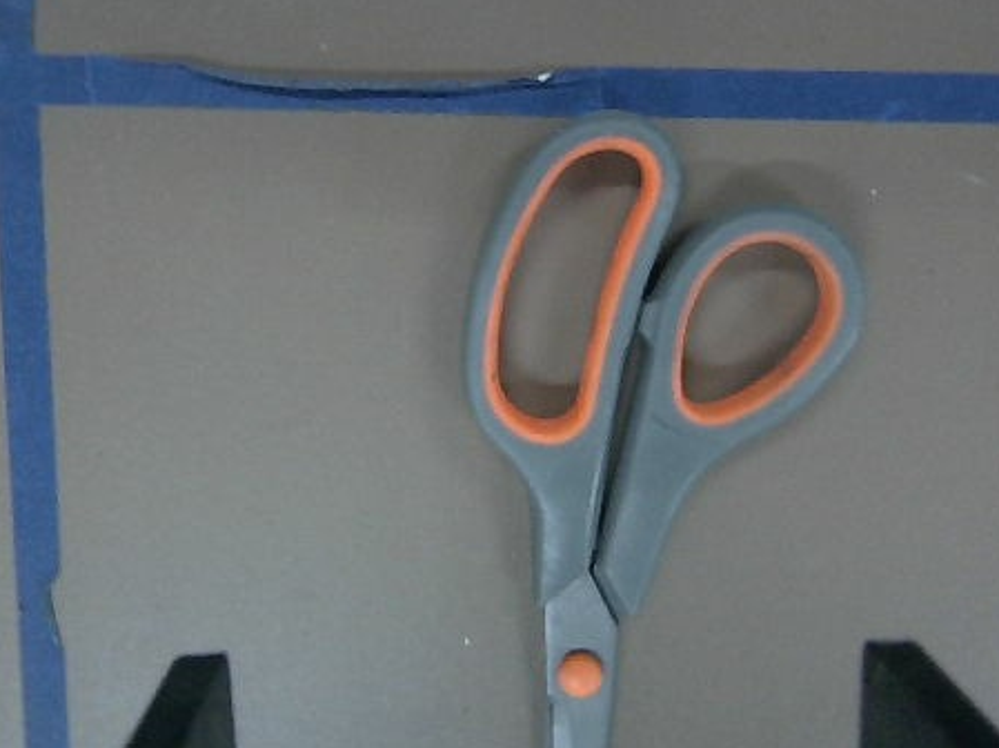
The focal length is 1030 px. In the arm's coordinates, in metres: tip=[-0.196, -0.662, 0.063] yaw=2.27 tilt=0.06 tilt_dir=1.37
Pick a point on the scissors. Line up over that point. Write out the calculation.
Scissors: pixel (608, 495)
Spot straight below the gripper: (509, 518)
Gap right in the image ≈ 0.021 m
Gap up in the image ≈ 0.006 m
Image right, in the arm's axes = (cos(yaw), sin(yaw)) = (cos(2.27), sin(2.27)) = (-0.644, 0.765)
Image up, in the arm's axes = (-sin(yaw), cos(yaw)) = (-0.765, -0.644)
Move = gap right * image right + gap up * image up = 0.021 * (-0.644, 0.765) + 0.006 * (-0.765, -0.644) = (-0.018, 0.012) m
Target = tip + move = (-0.196, -0.662) + (-0.018, 0.012) = (-0.214, -0.650) m
Length of the move = sqrt((-0.018)^2 + 0.012^2) = 0.022 m
Lined up before the move (within 0.02 m)? 0.022 >= 0.02, so no
